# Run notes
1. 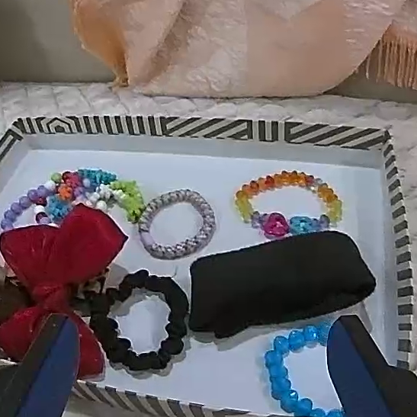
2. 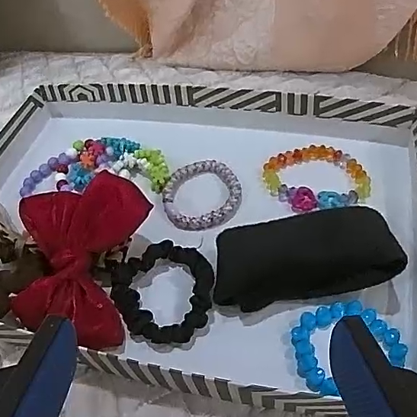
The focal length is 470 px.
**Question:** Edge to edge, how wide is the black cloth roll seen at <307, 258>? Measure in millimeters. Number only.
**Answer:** 50

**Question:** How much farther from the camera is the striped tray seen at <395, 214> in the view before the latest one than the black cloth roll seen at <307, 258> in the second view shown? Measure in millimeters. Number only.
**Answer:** 42

